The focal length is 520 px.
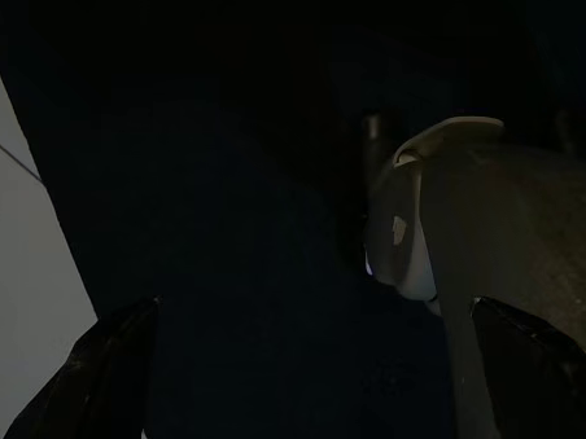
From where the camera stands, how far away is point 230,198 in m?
0.677

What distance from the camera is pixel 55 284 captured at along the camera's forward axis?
731 mm

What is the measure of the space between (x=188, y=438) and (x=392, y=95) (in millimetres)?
590

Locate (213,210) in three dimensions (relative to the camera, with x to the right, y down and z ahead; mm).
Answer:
(-103, -11, 681)

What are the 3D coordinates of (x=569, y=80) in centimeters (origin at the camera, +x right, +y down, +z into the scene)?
(33.1, -16.5, 63.9)

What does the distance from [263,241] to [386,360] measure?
0.859 ft

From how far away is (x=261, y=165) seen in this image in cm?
66.4

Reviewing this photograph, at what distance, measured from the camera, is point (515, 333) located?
0.093 metres

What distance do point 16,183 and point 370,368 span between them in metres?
0.564

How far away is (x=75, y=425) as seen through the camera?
0.070 metres

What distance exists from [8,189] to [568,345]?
751mm

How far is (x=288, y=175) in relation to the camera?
0.669m

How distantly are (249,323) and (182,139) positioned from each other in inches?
10.61

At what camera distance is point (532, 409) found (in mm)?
87

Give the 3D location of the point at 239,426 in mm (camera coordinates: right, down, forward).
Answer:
(-83, 323, 789)

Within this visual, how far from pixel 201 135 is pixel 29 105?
225 millimetres

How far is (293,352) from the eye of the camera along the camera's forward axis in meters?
0.753

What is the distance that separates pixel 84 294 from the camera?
732mm
